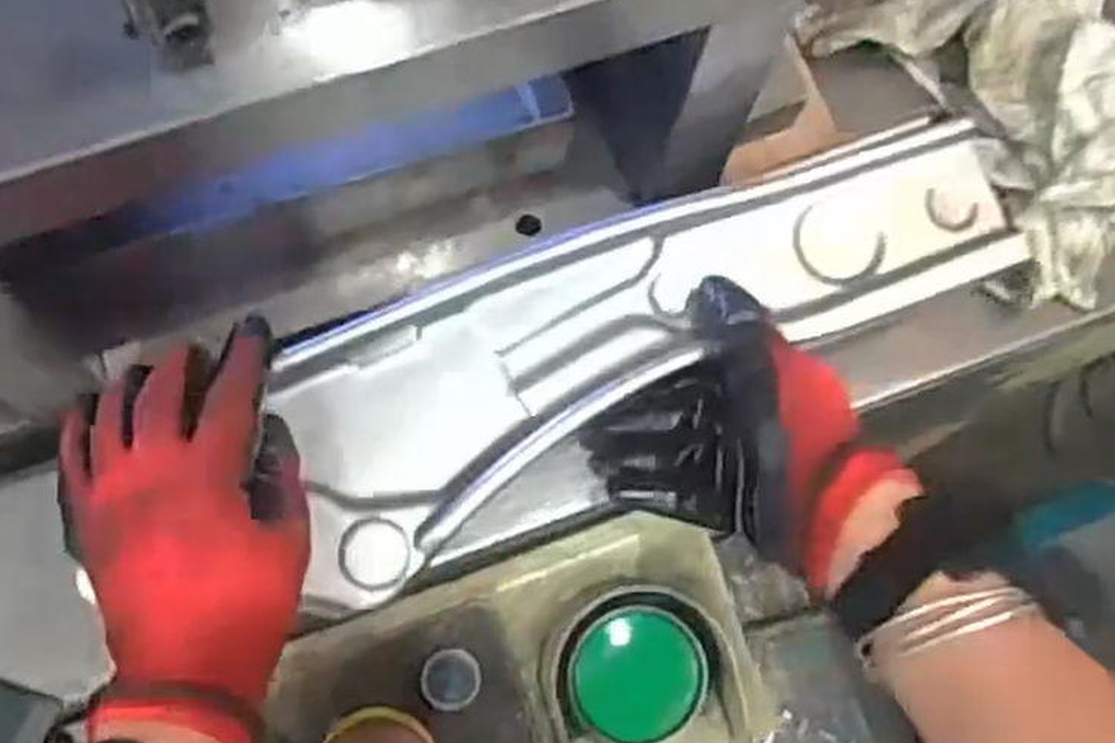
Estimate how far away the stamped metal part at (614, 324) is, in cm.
50.8
